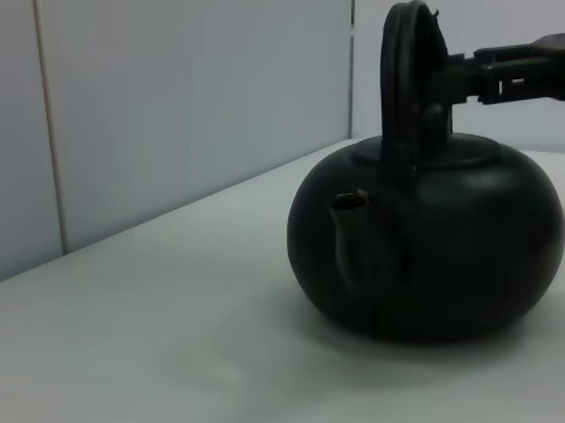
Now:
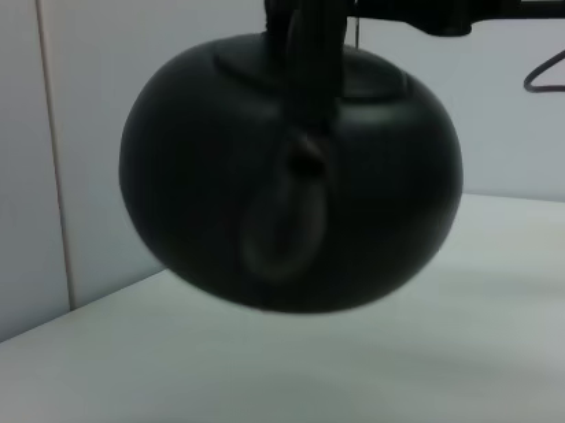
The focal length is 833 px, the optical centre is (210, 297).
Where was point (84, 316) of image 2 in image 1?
[82, 260]
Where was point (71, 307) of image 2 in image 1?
[65, 251]
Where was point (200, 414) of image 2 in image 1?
[190, 349]
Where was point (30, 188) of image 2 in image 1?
[22, 129]
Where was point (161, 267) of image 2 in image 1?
[154, 214]
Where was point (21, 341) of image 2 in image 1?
[14, 283]
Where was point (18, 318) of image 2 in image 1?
[11, 260]
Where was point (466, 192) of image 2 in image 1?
hidden
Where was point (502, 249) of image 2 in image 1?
hidden
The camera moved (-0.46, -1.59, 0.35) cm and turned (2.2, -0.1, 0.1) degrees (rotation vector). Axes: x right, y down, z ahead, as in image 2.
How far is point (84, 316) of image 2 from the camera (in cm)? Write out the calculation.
Match in image 1: (82, 260)
Lens distortion: small
Corrected for the turn = (82, 260) rotated by (-2.2, 0.1, -0.1) degrees = (84, 292)
Parallax in y = 292 - 316 = -24 px
Pixels from centre = 292 - 297 = -5 px
Depth = (focal length * move down - pixels from centre * move ahead) / parallax = (833 * (-1.59) - (-5) * 0.35) / (-24) = (-1324.47 - (-1.75)) / (-24) = -1322.72 / (-24) = 55.1 cm
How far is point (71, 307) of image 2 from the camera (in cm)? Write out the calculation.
Match in image 1: (65, 251)
Lens distortion: small
Corrected for the turn = (65, 251) rotated by (-2.2, 0.1, -0.1) degrees = (67, 283)
Parallax in y = 283 - 307 = -24 px
Pixels from centre = 283 - 297 = -14 px
Depth = (focal length * move down - pixels from centre * move ahead) / parallax = (833 * (-1.59) - (-14) * 0.35) / (-24) = (-1324.47 - (-4.9)) / (-24) = -1319.57 / (-24) = 55.0 cm
